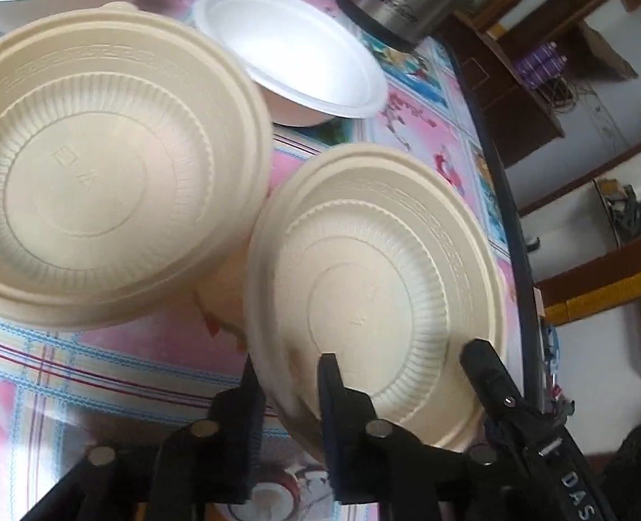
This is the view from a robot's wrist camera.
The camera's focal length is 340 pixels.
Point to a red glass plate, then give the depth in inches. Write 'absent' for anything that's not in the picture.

absent

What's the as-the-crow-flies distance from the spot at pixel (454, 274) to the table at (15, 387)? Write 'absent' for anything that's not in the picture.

~8.3 inches

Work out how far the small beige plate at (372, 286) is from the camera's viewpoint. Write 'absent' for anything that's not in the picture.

~6.7 inches

